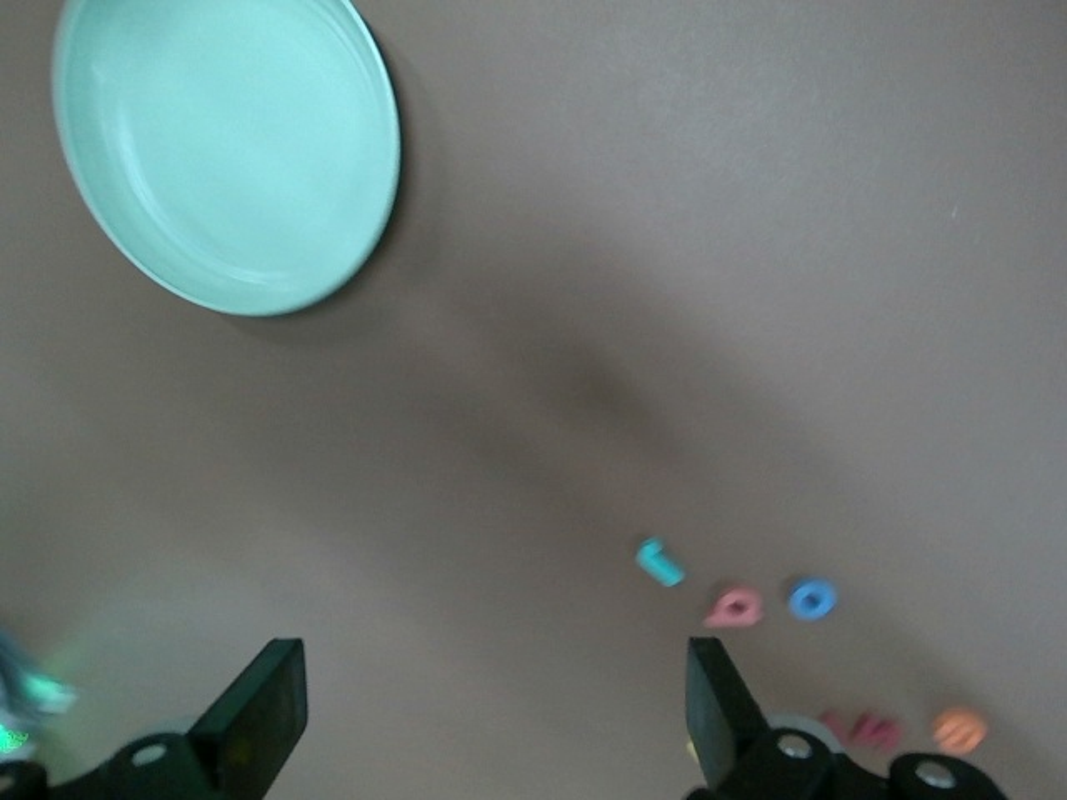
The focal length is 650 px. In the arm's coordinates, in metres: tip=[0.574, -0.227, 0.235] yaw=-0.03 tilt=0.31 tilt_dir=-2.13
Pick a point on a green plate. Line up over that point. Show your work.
Green plate: at (227, 150)
Going straight down, the gripper lands at: (585, 373)
Error right in the image ≈ -0.210 m
Error up in the image ≈ 0.128 m
Image right, in the arm's axes = (cos(yaw), sin(yaw)) = (cos(-0.03), sin(-0.03)) = (1.000, -0.030)
Image up, in the arm's axes = (-sin(yaw), cos(yaw)) = (0.030, 1.000)
Move = error right × image right + error up × image up = -0.210 × (1.000, -0.030) + 0.128 × (0.030, 1.000) = (-0.206, 0.134) m
Target = tip + move = (0.574, -0.227) + (-0.206, 0.134) = (0.368, -0.093) m
Length of the move = √((-0.206)² + 0.134²) = 0.246 m
Lined up before moving (within 0.02 m)? 0.246 ≥ 0.02, so no
